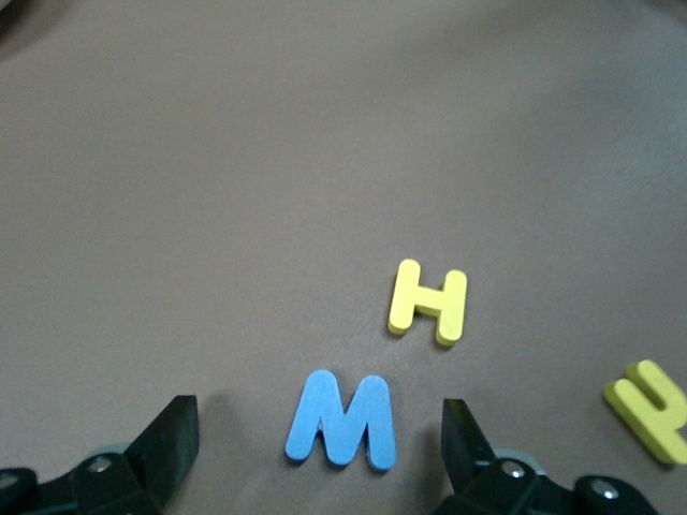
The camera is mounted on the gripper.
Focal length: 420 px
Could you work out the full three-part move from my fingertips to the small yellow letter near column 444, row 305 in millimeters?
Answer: 51 right, 44 up, 10 forward
